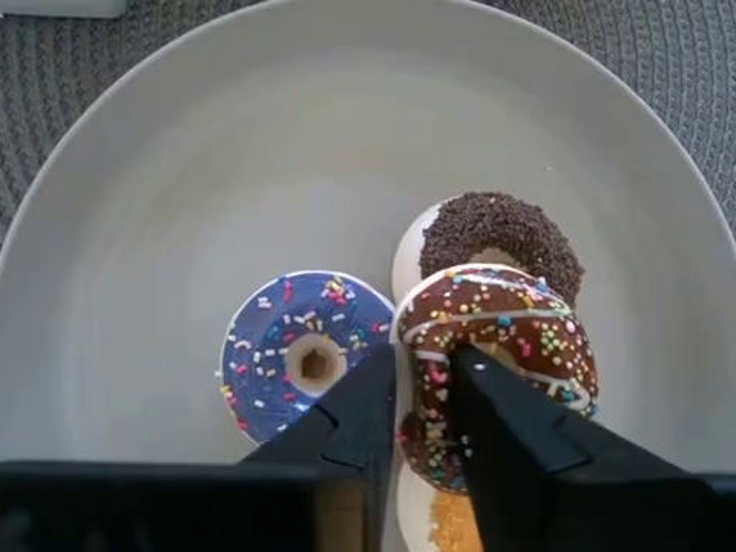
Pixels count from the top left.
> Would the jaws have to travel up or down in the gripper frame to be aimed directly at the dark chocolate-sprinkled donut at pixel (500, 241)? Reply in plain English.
To aim directly at the dark chocolate-sprinkled donut at pixel (500, 241), the end effector must shift, in its own frame, up.
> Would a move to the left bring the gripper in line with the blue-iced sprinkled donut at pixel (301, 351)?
yes
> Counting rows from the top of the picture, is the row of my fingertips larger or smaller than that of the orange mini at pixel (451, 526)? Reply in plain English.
The row number is smaller for the fingertips.
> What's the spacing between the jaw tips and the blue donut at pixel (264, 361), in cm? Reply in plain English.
The distance from the fingertips to the blue donut at pixel (264, 361) is 3.6 centimeters.
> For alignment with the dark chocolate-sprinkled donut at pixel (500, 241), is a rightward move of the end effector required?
yes
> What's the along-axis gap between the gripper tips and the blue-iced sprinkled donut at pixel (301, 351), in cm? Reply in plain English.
Projected onto the approach axis, the distance from the fingertips to the blue-iced sprinkled donut at pixel (301, 351) comes to 1.4 centimeters.
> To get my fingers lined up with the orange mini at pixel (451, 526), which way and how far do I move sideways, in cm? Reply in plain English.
The sideways correction needed to align the end effector with the orange mini at pixel (451, 526) is 1.0 centimeters right.
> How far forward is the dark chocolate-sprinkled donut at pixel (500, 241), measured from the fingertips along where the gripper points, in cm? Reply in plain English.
Moving straight along its axis, the tool tip reaches the level of the dark chocolate-sprinkled donut at pixel (500, 241) after 2.7 centimeters.
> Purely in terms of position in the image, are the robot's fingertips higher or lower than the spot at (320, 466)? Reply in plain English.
In the image, the robot's fingertips appear higher than the spot at (320, 466).
